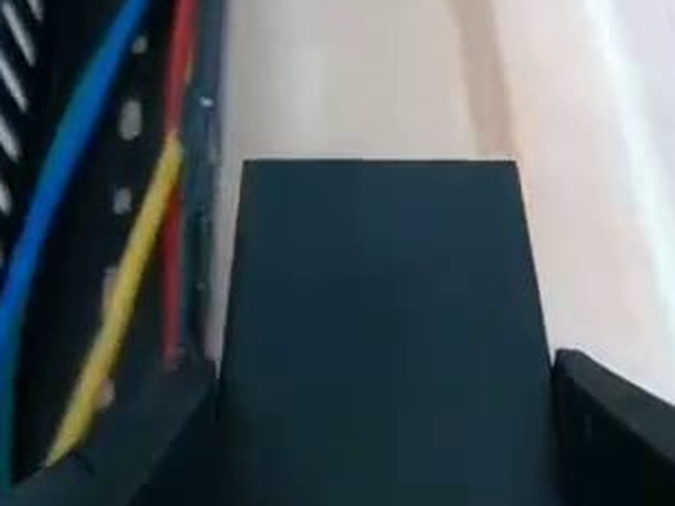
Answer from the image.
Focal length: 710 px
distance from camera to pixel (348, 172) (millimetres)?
125mm
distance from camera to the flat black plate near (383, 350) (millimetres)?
102mm
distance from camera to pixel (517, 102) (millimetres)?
212mm
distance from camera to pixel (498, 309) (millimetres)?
107mm
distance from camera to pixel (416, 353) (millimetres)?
102mm
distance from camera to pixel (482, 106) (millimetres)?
210mm
